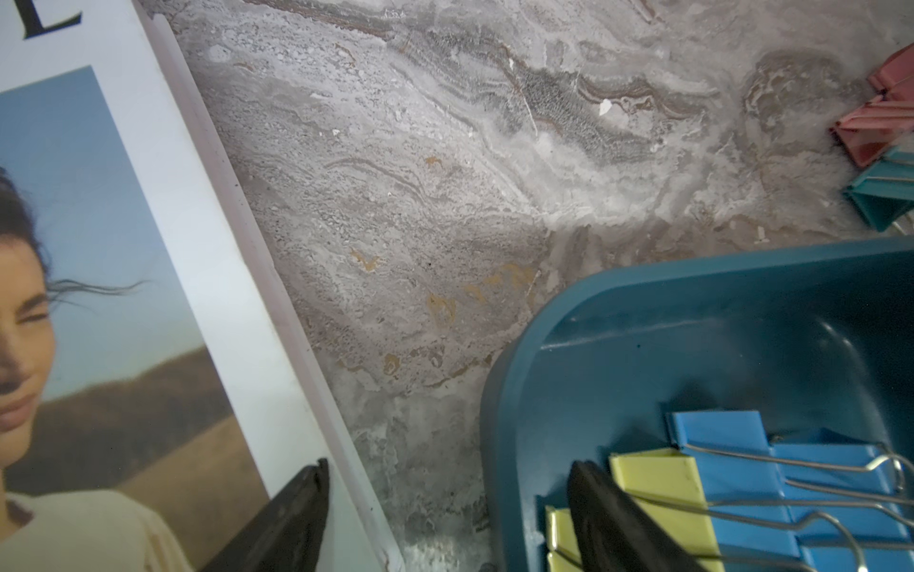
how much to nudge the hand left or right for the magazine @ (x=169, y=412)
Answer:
Left 8.1 cm
